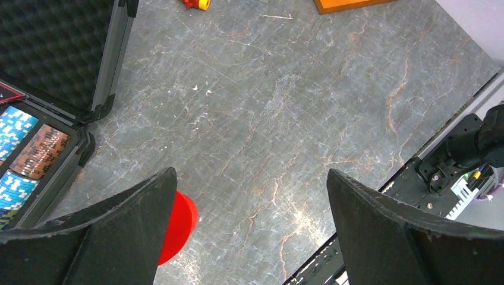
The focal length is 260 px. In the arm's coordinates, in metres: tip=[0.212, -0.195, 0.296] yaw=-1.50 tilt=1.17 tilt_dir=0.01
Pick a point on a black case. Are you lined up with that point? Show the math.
Black case: at (63, 40)
Where the gripper would land if it went straight down: (230, 203)
Error right in the image: about -0.234 m
Error up in the image: about 0.208 m
Image right, in the arm's axes = (cos(yaw), sin(yaw)) = (cos(-1.50), sin(-1.50)) = (0.071, -0.997)
Image up, in the arm's axes = (-sin(yaw), cos(yaw)) = (0.997, 0.071)
Move = error right * image right + error up * image up = -0.234 * (0.071, -0.997) + 0.208 * (0.997, 0.071) = (0.191, 0.248) m
Target = tip + move = (0.212, -0.195) + (0.191, 0.248) = (0.403, 0.053) m
Length of the move = sqrt(0.191^2 + 0.248^2) = 0.313 m
Lined up (within 0.02 m)? 0.313 >= 0.02, so no
